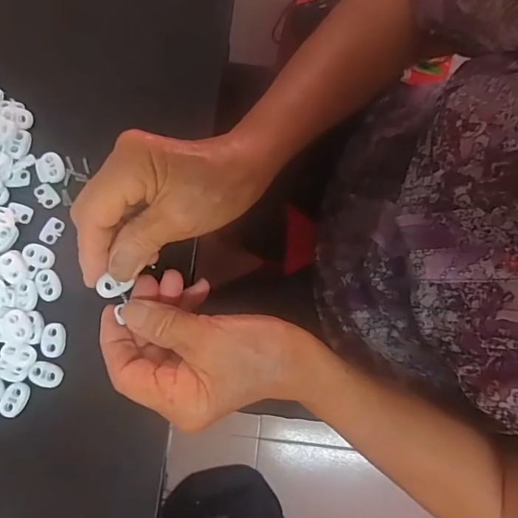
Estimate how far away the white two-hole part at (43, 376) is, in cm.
29.6
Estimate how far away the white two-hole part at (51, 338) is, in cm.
30.0
